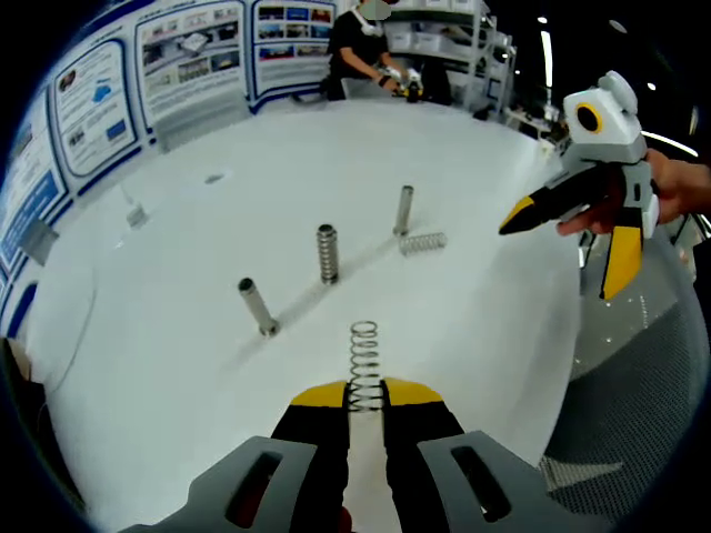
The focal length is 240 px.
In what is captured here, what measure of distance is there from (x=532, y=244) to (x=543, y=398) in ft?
0.703

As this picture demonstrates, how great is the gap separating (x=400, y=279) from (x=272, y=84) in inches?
92.98

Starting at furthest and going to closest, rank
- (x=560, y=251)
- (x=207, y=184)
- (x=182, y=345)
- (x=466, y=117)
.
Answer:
(x=466, y=117) > (x=207, y=184) > (x=560, y=251) > (x=182, y=345)

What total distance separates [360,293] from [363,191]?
0.178m

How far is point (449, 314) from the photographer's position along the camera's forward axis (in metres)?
0.191

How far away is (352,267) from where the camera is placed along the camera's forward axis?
0.225 metres

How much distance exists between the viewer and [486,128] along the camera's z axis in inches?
33.43

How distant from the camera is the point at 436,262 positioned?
0.233 m

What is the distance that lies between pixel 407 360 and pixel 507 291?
0.133 m

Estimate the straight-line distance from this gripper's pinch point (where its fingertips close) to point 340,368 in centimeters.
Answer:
4.8

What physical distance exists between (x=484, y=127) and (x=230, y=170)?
3.671ft

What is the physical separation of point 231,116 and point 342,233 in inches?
37.42

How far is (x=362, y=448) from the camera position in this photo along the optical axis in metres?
0.121

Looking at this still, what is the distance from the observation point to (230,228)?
0.263m

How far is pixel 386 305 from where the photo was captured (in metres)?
0.197

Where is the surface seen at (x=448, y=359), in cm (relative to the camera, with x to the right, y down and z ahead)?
(6.9, 6.8, 16.4)

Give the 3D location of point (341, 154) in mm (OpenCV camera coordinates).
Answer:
(-35, -229, 421)

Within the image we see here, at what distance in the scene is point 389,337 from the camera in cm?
17.7

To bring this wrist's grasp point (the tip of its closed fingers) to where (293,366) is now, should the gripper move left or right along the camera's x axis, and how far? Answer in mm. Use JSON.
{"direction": "left", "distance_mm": 51}

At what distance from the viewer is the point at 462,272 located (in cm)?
22.4

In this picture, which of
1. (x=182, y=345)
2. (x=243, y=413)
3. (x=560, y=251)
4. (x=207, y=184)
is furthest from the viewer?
(x=207, y=184)

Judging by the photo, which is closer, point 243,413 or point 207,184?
point 243,413

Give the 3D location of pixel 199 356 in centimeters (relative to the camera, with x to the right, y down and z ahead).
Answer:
(-13.2, 7.1, 15.3)

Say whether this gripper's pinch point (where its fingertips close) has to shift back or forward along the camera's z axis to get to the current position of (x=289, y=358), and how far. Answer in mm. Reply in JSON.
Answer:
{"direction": "forward", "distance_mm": 47}

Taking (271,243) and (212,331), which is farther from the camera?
(271,243)

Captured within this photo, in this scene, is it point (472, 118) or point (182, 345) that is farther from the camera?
point (472, 118)

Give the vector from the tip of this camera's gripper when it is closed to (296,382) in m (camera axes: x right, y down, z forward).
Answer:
(-0.048, 0.020, 0.034)
